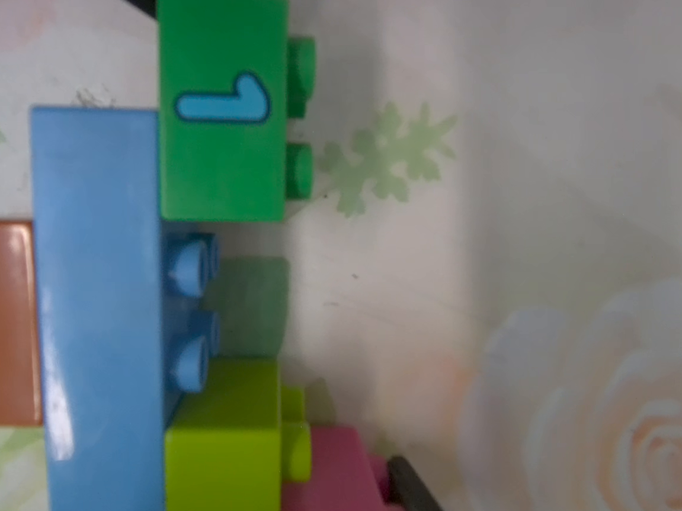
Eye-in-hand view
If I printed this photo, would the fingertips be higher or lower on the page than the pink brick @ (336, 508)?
higher
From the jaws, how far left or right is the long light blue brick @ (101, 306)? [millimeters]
left 32mm
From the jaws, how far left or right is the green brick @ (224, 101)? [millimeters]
left 12mm
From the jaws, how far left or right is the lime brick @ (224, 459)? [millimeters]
left 12mm
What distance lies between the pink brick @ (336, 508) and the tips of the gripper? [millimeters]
approx. 22mm
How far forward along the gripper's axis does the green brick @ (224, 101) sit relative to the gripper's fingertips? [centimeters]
approx. 0.7cm
